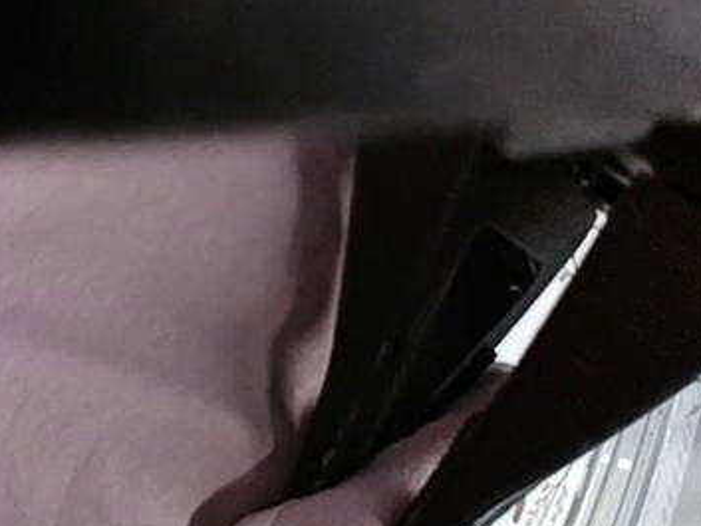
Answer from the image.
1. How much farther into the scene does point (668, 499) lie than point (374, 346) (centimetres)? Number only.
22.0
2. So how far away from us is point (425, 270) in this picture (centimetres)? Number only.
8.3
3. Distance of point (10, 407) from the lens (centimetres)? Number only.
7.6
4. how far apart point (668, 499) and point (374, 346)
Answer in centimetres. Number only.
29.4
